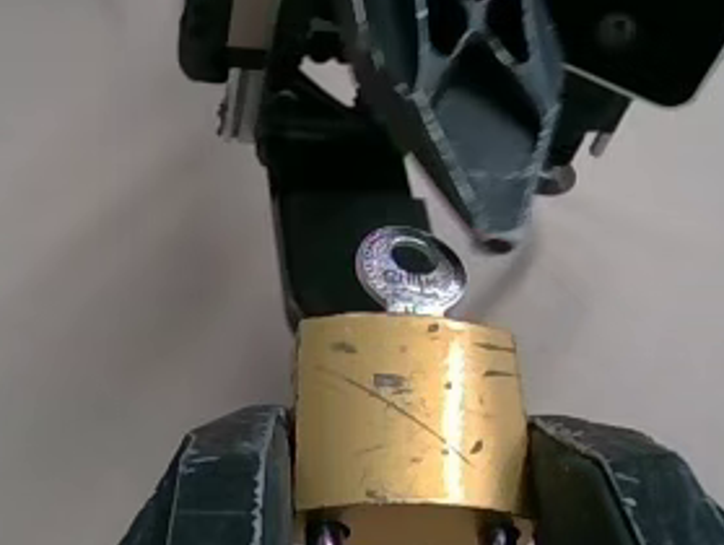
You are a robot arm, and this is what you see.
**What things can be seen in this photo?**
A brass padlock, a silver key, dark gripper fingers and another dark robot arm or gripper are in view against a pale surface.

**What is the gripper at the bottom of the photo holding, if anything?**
A brass padlock

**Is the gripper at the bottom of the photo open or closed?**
It is closed around an object, with its fingers held apart by it.

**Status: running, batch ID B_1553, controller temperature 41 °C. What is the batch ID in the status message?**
The batch ID is B_1553.

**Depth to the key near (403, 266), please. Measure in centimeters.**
14.7 cm

